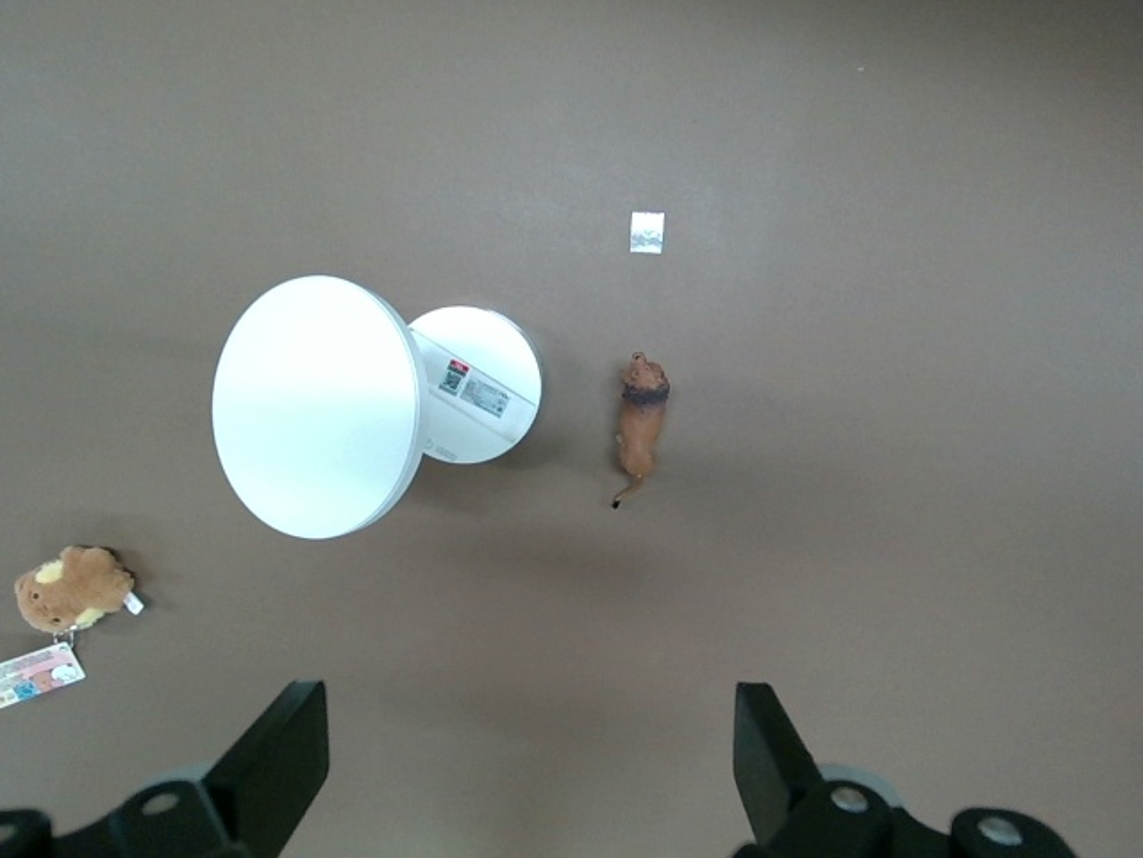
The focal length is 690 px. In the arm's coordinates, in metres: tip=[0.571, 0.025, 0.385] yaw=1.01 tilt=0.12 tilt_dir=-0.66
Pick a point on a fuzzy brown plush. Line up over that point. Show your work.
Fuzzy brown plush: pixel (645, 379)
Where the gripper would land: (569, 414)
Gap right in the image ≈ 0.054 m
Gap up in the image ≈ 0.035 m
Image right, in the arm's axes = (cos(yaw), sin(yaw)) = (cos(1.01), sin(1.01)) = (0.532, 0.847)
Image up, in the arm's axes = (-sin(yaw), cos(yaw)) = (-0.847, 0.532)
Move = gap right × image right + gap up × image up = 0.054 × (0.532, 0.847) + 0.035 × (-0.847, 0.532) = (-0.001, 0.064) m
Target = tip + move = (0.571, 0.025) + (-0.001, 0.064) = (0.570, 0.089) m
Distance to move = √((-0.001)² + 0.064²) = 0.064 m
Already lined up (within 0.02 m)? 0.064 ≥ 0.02, so no
